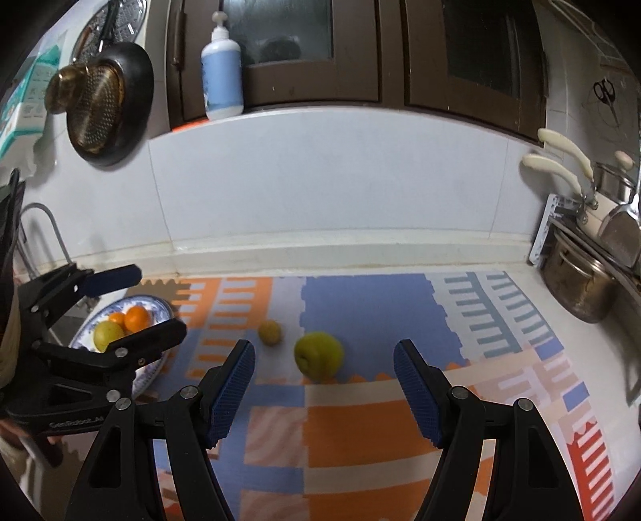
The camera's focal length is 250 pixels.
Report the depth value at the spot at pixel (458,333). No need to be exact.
0.27 m
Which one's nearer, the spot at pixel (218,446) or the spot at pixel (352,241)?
The spot at pixel (218,446)
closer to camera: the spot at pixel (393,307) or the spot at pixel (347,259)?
The spot at pixel (393,307)
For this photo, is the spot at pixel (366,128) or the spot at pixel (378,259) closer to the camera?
The spot at pixel (366,128)
